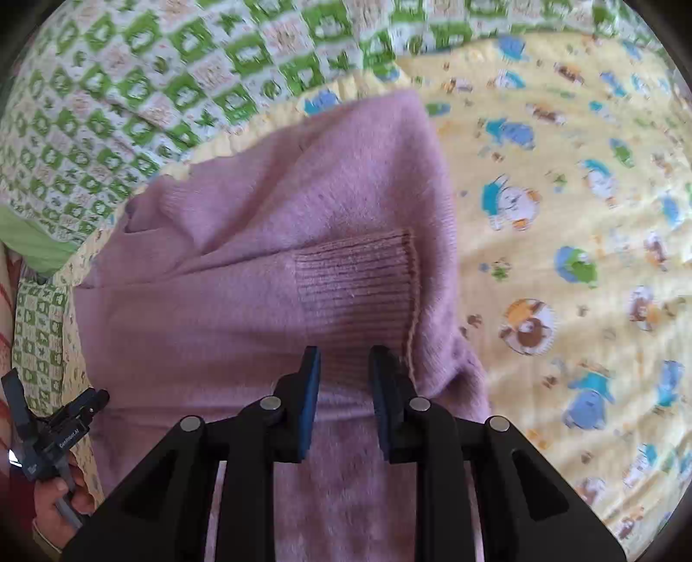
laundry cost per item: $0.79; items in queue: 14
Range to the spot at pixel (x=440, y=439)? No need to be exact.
6 cm
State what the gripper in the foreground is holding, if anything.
The gripper's jaws are open and it isn't holding anything.
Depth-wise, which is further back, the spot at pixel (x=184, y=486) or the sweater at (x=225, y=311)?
the sweater at (x=225, y=311)
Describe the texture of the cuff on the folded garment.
ribbed knit
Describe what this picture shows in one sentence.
An open black gripper is over a folded mauve knit garment on a yellow cartoon-print sheet, with green and white checked fabric behind it and a hand holding another device at the lower left.
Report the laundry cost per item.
The laundry cost per item is $0.79.
